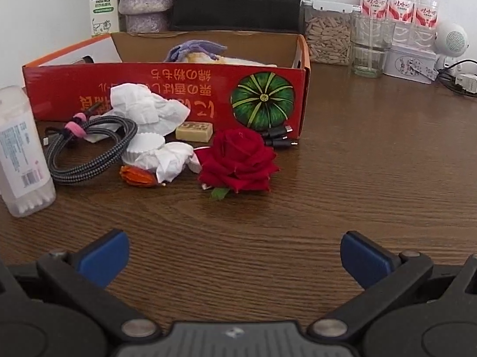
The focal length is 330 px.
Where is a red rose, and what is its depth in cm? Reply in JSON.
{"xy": [238, 163], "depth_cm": 22.4}
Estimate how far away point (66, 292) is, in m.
0.065
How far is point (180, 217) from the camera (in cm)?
21.1
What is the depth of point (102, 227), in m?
0.199
